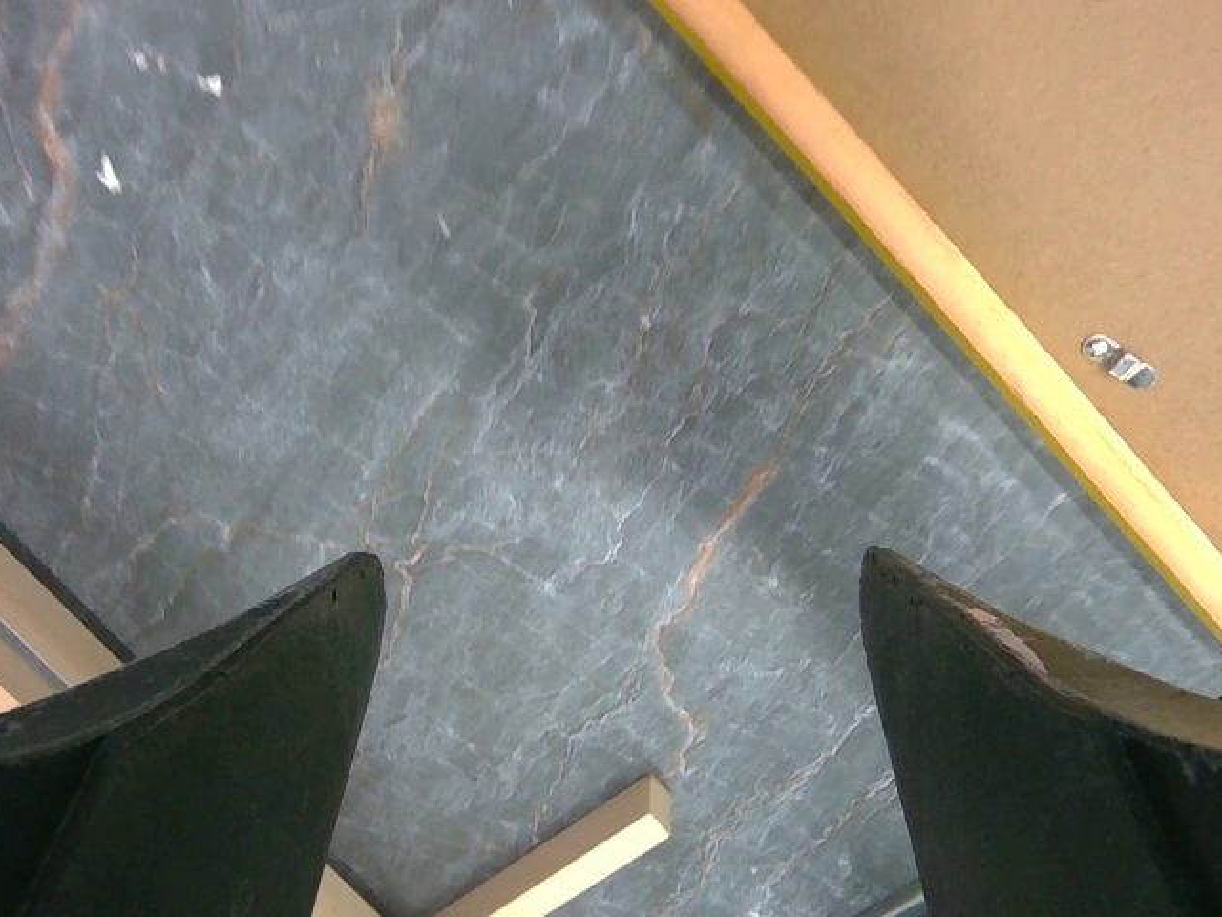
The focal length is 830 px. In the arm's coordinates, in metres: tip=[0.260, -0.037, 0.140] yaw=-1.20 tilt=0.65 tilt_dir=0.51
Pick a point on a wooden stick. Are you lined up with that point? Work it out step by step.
Wooden stick: at (623, 830)
Where the gripper would land if lowered straight down: (663, 423)
Offset right in the image ≈ -0.013 m
Offset up in the image ≈ -0.143 m
Image right, in the arm's axes = (cos(yaw), sin(yaw)) = (cos(-1.20), sin(-1.20)) = (0.362, -0.932)
Image up, in the arm's axes = (-sin(yaw), cos(yaw)) = (0.932, 0.362)
Move = offset right × image right + offset up × image up = -0.013 × (0.362, -0.932) + (-0.143) × (0.932, 0.362) = (-0.138, -0.040) m
New position = tip + move = (0.260, -0.037) + (-0.138, -0.040) = (0.122, -0.077) m
Length of the move = √((-0.138)² + (-0.040)²) = 0.144 m
Lined up (within 0.02 m)? 0.144 ≥ 0.02, so no
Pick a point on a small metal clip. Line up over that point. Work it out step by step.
Small metal clip: at (1123, 363)
Where the gripper would land if lowered straight down: (663, 423)
Offset right in the image ≈ 0.143 m
Offset up in the image ≈ 0.022 m
Image right, in the arm's axes = (cos(yaw), sin(yaw)) = (cos(-1.20), sin(-1.20)) = (0.362, -0.932)
Image up, in the arm's axes = (-sin(yaw), cos(yaw)) = (0.932, 0.362)
Move = offset right × image right + offset up × image up = 0.143 × (0.362, -0.932) + 0.022 × (0.932, 0.362) = (0.072, -0.125) m
New position = tip + move = (0.260, -0.037) + (0.072, -0.125) = (0.332, -0.162) m
Length of the move = √(0.072² + (-0.125)²) = 0.144 m
Lined up before moving (within 0.02 m)? 0.144 ≥ 0.02, so no
